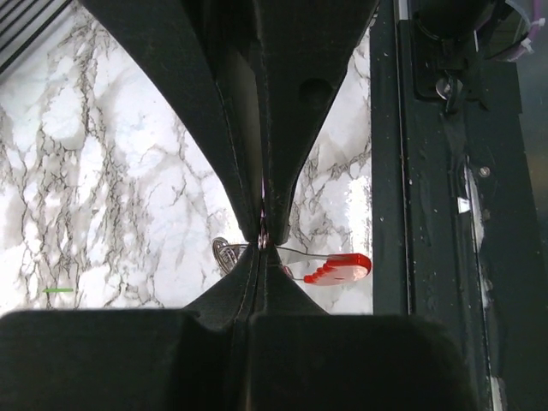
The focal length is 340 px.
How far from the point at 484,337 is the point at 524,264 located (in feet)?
0.266

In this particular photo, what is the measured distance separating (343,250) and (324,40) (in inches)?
10.73

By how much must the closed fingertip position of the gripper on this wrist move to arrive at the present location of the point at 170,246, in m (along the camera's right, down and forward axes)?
(-0.095, 0.016, 0.172)

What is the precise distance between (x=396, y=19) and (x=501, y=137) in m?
0.186

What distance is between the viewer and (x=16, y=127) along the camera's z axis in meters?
0.358

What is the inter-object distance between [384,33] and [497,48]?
128mm

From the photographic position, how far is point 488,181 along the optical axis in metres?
0.335

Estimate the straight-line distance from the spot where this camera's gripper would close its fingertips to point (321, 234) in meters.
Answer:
0.182

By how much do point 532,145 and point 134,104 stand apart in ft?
1.400

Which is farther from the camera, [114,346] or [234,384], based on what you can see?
[234,384]

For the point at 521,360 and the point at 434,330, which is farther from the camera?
the point at 521,360

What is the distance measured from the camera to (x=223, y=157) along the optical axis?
99mm

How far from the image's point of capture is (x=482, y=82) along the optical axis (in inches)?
14.34

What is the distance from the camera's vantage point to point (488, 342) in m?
0.293

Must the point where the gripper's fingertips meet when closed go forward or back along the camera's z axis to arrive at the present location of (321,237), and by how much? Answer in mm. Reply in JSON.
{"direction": "forward", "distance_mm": 173}

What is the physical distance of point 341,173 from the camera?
13.43 inches

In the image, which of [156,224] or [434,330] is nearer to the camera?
[434,330]

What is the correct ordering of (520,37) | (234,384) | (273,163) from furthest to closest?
(520,37) > (273,163) > (234,384)

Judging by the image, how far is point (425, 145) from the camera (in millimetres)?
350

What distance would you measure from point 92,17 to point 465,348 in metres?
0.539

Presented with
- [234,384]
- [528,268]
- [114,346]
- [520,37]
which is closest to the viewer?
[114,346]

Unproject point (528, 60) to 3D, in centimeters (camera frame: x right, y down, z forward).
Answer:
(28.7, -16.9, 37.7)

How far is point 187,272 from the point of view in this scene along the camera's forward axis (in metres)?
0.314

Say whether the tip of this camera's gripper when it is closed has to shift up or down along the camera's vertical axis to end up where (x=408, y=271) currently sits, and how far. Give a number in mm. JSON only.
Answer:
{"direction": "down", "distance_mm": 40}

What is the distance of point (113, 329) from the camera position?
33 mm

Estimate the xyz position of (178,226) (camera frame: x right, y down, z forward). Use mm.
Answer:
(-95, 16, 327)

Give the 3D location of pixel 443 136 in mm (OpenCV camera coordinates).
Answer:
(177, -77, 352)
